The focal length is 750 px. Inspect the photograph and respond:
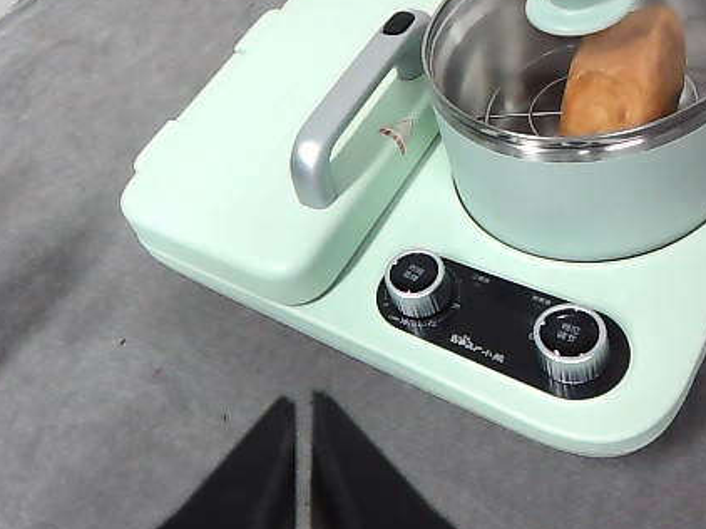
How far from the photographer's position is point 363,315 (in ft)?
1.393

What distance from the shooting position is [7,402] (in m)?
0.531

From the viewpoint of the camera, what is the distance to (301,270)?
0.421 m

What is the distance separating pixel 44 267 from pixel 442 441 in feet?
1.183

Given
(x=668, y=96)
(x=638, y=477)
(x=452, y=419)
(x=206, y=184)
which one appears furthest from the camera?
(x=206, y=184)

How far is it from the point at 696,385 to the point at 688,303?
0.057 metres

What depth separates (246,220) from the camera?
0.447 meters

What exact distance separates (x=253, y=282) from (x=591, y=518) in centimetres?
21.5

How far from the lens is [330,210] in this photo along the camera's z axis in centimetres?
43.2

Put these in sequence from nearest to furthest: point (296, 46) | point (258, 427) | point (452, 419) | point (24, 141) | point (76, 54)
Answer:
1. point (258, 427)
2. point (452, 419)
3. point (296, 46)
4. point (24, 141)
5. point (76, 54)

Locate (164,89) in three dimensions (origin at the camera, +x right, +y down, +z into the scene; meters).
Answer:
(-0.178, -0.165, 0.698)

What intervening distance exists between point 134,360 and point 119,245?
0.114 metres

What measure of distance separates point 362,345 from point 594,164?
0.507ft

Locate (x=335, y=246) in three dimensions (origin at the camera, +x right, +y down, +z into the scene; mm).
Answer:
(-10, -10, 431)

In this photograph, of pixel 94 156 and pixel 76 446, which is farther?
pixel 94 156

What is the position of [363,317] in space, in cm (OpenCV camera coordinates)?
(0.6, 3.0, 42.4)

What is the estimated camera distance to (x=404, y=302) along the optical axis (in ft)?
1.326

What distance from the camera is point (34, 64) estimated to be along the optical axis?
2.591 ft

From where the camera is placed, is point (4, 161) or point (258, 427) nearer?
point (258, 427)

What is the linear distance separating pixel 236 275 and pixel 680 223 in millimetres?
240

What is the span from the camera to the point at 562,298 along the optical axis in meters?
0.398

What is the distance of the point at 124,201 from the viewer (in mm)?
492

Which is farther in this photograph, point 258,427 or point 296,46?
point 296,46
